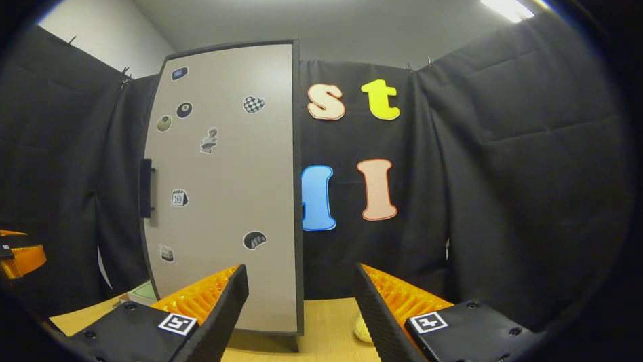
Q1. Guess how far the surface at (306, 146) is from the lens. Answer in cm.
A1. 95.2 cm

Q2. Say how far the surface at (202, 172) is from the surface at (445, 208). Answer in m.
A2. 0.898 m

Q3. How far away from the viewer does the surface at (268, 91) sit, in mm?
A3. 312 mm

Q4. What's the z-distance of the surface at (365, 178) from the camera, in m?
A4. 0.928 m

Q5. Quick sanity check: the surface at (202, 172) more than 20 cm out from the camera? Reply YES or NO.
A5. YES

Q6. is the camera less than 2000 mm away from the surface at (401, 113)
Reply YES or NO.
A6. YES

